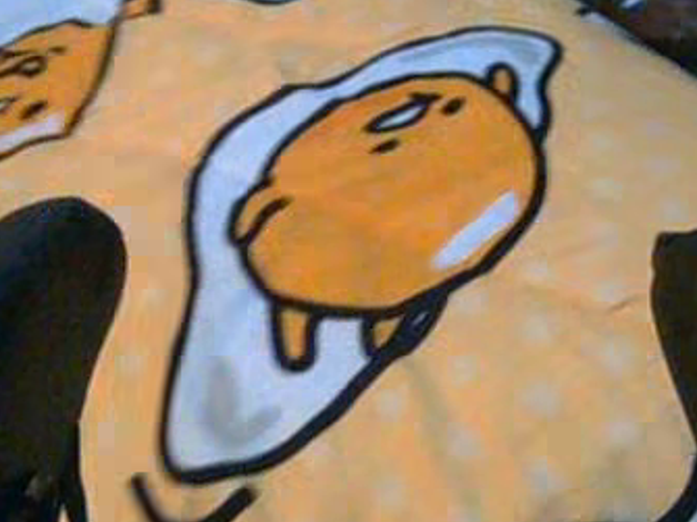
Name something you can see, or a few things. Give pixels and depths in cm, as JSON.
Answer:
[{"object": "bedspread", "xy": [336, 379], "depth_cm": 28.5}]

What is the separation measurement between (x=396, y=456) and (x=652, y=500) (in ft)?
0.24

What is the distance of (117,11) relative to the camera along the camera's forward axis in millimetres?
484

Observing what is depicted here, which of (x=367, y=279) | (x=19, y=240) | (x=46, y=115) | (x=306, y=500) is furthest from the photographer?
(x=46, y=115)

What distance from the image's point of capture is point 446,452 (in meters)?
0.27

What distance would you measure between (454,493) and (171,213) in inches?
6.43

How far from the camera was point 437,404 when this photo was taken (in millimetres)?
276

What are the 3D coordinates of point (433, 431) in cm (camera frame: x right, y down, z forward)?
(2.6, 5.3, 27.1)

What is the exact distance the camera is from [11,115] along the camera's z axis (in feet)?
1.39

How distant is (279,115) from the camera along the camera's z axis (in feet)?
1.26

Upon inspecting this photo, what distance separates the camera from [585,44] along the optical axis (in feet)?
1.30

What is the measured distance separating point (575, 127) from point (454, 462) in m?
0.16

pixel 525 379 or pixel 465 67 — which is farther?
pixel 465 67

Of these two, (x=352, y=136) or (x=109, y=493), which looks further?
(x=352, y=136)

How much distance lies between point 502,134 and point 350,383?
0.13 m

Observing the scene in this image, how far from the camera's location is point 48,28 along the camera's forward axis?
0.48m

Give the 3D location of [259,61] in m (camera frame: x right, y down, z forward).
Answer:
(-0.045, -0.101, 0.420)

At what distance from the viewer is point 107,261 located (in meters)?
0.10
